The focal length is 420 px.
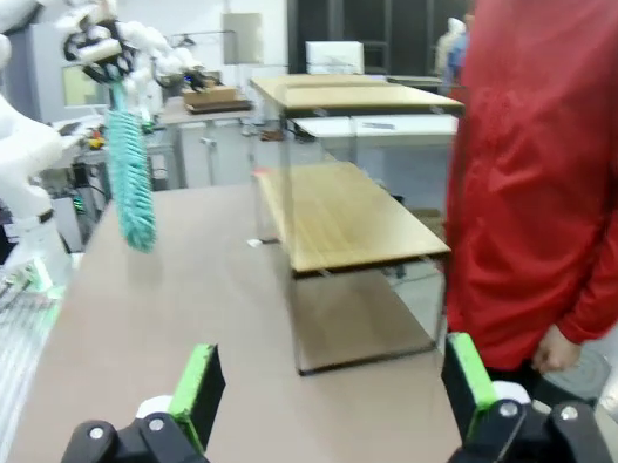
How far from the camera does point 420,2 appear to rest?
680.1 cm

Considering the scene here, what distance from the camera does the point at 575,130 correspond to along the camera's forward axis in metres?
0.472

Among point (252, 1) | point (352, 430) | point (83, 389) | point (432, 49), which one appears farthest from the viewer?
point (432, 49)

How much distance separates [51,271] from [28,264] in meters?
0.064

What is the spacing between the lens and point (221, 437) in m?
0.448

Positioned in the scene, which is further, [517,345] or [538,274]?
[517,345]

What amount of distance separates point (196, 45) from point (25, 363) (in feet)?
20.534

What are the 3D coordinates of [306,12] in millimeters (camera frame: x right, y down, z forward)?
(-49, -3614, 6342)

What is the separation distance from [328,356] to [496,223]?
1.061 feet

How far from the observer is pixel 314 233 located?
56.5 cm

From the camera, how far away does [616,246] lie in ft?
1.557

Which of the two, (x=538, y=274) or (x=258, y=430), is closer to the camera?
(x=258, y=430)

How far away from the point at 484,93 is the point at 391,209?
0.255m

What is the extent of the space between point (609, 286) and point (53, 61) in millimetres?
6729

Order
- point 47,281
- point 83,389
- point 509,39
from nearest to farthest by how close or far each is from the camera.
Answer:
point 83,389 < point 509,39 < point 47,281

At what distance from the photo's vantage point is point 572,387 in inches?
37.43

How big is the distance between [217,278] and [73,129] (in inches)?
101.74

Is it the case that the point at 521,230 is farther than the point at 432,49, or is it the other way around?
the point at 432,49

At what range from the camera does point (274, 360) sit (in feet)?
1.872

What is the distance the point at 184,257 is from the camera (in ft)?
2.763

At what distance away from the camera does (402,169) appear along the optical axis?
432.1cm

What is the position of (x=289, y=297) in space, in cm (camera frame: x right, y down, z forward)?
(-3.4, 11.2, 71.4)

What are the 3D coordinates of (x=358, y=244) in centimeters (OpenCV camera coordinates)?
(6.2, 1.6, 53.3)
